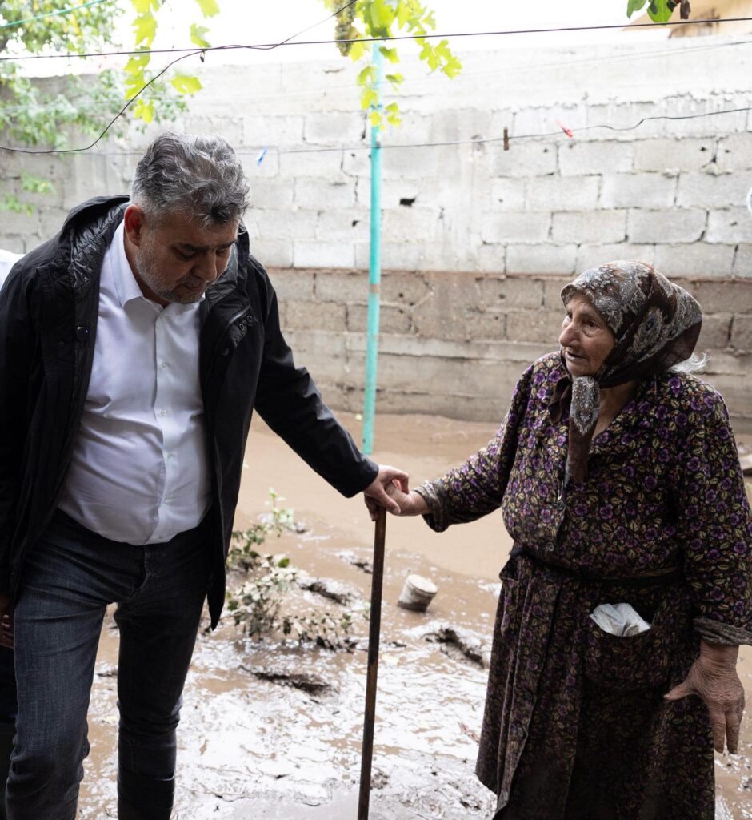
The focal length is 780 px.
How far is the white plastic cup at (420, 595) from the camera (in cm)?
392.4
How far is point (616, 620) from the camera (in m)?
1.979
